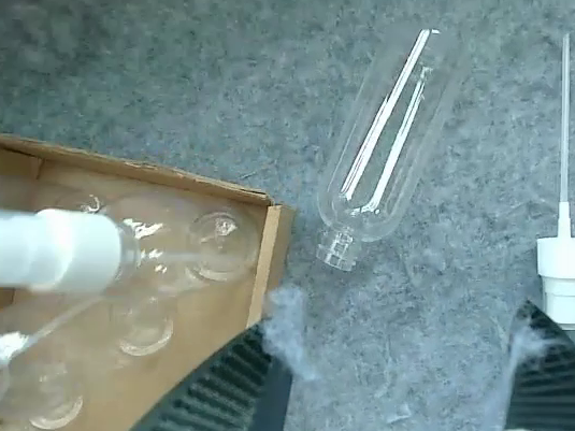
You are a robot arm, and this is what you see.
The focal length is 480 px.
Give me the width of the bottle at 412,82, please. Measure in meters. Just about 0.044m.
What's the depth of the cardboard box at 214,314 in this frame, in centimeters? Maybe 25.3cm.
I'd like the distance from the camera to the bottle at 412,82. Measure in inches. The bottle at 412,82 sits about 9.4in away.
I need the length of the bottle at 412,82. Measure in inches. I'd put the bottle at 412,82 at 5.0in.
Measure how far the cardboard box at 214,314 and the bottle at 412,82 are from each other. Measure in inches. About 6.1in apart.
